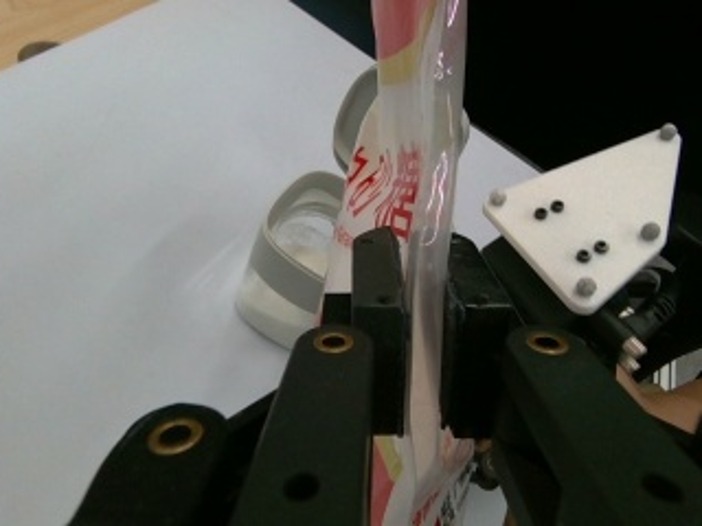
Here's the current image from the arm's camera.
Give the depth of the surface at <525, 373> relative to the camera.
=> The camera is 0.067 m from the surface at <525, 373>.
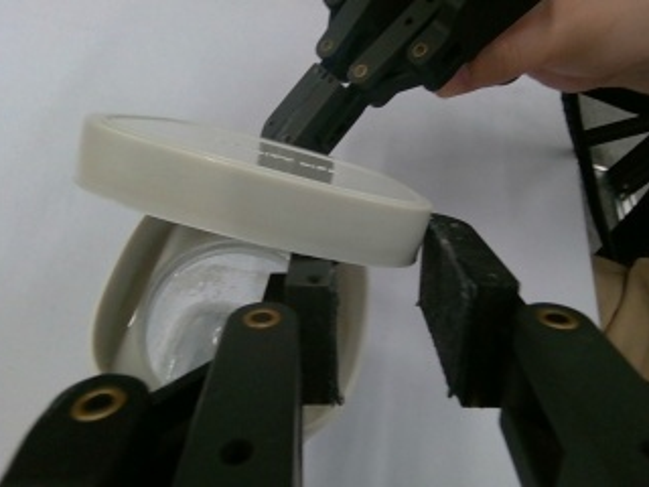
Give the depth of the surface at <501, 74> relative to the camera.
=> The camera is 0.171 m from the surface at <501, 74>.
